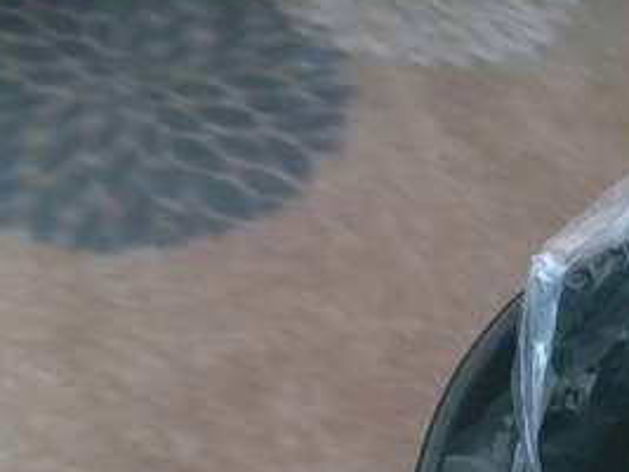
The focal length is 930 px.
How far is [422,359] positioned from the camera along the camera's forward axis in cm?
61.2

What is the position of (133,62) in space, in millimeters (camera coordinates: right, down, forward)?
(-152, -145, 812)

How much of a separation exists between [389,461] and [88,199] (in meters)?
0.30

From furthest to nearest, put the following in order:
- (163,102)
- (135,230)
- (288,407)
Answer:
(163,102) → (135,230) → (288,407)

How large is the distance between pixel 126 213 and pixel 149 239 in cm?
3.2

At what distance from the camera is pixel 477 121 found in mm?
788

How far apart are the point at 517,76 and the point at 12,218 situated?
445 millimetres

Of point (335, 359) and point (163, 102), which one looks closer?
point (335, 359)

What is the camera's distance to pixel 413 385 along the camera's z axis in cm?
59.8

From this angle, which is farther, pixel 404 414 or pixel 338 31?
pixel 338 31

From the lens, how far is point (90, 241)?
667mm

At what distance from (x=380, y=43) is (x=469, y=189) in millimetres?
196

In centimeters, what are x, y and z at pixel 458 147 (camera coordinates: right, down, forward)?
(11.8, -7.1, 76.4)

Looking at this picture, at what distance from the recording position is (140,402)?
0.58m

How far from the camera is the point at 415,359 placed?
61.2 centimetres

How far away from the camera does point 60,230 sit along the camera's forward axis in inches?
26.55

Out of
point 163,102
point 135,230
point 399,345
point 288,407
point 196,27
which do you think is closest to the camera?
point 288,407

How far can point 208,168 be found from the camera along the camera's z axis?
2.387 feet

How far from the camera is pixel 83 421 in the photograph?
566mm

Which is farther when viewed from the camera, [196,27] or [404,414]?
[196,27]

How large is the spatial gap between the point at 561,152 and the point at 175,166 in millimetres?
313

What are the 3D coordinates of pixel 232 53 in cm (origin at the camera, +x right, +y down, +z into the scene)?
(-7.0, -15.6, 82.9)

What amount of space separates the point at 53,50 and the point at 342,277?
1.124 ft
